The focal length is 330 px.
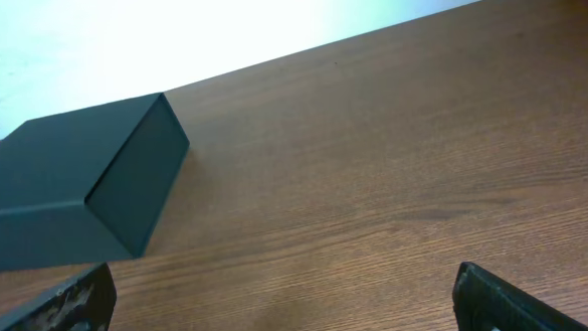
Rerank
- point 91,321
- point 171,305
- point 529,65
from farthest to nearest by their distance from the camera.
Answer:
point 529,65 > point 171,305 > point 91,321

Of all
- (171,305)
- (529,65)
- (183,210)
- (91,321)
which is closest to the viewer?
(91,321)

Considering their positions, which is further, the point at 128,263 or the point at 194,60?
the point at 194,60

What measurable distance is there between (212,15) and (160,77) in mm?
152

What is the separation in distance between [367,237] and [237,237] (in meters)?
0.119

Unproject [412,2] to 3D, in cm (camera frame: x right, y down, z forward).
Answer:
(20.7, -28.4, 56.4)

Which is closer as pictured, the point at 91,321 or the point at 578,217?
the point at 91,321

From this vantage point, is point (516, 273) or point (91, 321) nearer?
point (91, 321)

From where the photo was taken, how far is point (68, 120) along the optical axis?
38.8 cm

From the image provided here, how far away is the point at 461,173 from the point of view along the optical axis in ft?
0.996

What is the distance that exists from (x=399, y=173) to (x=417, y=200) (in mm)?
38

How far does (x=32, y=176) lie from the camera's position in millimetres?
303

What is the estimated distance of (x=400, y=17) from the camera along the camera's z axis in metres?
0.578

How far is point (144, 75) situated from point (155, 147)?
0.288 m

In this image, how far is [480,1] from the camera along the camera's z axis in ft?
1.896

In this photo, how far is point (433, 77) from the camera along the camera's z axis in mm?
432

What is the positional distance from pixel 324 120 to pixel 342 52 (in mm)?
195

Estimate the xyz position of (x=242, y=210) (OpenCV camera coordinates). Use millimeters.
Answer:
(-52, 46, 332)

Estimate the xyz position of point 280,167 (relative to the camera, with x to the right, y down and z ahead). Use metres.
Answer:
(-0.015, 0.002, 0.368)

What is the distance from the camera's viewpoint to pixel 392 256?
0.849ft

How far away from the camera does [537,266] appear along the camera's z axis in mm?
229

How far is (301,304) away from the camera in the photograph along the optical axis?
0.246 metres

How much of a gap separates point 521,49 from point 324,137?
0.973 feet
